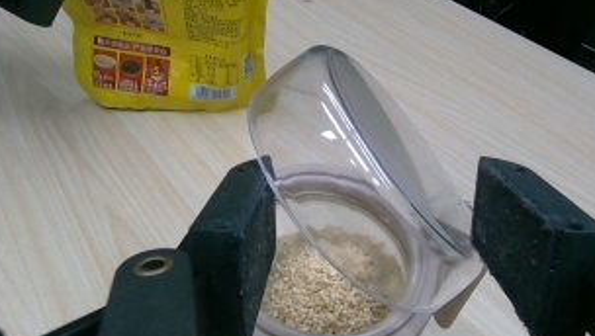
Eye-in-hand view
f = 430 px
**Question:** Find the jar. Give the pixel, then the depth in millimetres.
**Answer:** (335, 317), 150mm

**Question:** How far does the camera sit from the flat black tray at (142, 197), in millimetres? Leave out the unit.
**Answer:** no flat black tray visible

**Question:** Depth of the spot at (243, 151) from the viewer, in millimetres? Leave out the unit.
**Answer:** 312

